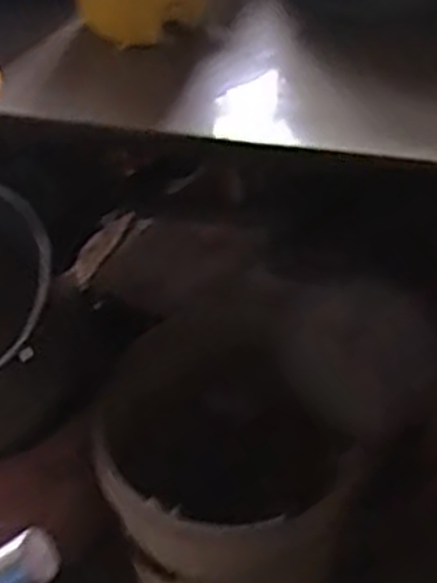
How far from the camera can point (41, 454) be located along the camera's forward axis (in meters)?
1.215

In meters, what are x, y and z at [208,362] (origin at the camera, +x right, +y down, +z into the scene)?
(-0.015, 0.098, 1.331)

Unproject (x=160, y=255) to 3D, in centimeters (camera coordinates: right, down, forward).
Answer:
(-8.6, -5.4, 136.6)

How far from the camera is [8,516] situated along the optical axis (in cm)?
127.8

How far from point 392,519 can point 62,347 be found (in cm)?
54.8

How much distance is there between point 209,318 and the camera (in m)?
1.293

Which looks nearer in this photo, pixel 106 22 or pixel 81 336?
pixel 106 22

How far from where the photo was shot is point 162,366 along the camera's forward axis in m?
1.310

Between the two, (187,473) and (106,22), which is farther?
(187,473)

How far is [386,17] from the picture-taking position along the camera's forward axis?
110.1 cm

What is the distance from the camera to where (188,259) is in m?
1.356

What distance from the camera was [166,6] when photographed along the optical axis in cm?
106.5

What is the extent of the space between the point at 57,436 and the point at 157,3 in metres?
0.554

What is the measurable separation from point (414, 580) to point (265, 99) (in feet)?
2.602

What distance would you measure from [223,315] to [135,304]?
6.02 inches

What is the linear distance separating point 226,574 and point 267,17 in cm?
67.0

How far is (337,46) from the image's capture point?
113.8cm

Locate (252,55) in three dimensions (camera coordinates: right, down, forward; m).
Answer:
(0.040, -0.280, 1.090)

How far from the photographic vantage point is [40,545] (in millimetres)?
329

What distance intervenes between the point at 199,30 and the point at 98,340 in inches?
19.39
